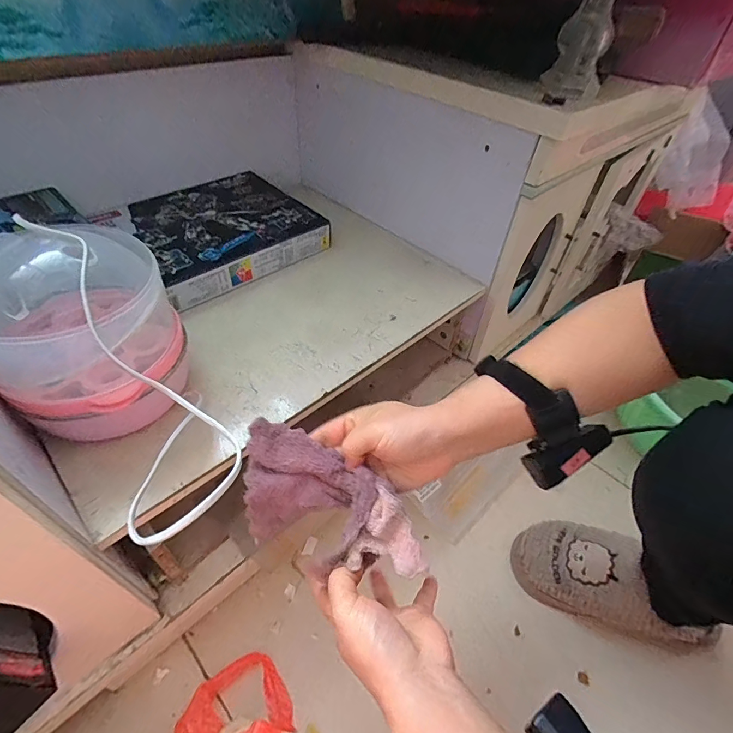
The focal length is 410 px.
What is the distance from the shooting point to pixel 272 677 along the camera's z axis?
0.459 metres

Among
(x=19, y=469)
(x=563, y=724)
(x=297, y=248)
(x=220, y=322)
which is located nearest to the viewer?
(x=563, y=724)

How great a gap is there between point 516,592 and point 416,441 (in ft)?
1.201

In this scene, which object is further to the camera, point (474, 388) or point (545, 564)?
point (545, 564)

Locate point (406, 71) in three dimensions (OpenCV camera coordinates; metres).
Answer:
(0.049, -0.363, 0.501)

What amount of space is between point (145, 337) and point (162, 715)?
40.8 centimetres

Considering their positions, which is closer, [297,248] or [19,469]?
[19,469]

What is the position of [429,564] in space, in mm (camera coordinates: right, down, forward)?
(86, 272, 559)

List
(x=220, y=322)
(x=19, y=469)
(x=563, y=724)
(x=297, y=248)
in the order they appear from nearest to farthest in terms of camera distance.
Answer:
(x=563, y=724) → (x=19, y=469) → (x=220, y=322) → (x=297, y=248)

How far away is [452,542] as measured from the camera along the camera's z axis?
1.891ft

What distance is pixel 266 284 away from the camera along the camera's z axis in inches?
22.59

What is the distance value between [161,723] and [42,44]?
71.4cm

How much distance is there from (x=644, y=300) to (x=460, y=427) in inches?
6.48

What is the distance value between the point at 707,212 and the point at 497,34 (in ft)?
2.357

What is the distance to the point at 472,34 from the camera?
1.703 feet

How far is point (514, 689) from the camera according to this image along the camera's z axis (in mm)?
469

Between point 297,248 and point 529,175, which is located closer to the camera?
point 529,175

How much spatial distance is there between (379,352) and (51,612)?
40.1 cm

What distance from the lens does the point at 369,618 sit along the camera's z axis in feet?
0.888

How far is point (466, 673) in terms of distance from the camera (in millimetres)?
479

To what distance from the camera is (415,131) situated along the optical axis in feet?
1.747

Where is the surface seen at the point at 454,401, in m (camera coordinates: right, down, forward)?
(0.072, 0.029, 0.332)

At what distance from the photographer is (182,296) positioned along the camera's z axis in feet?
1.643
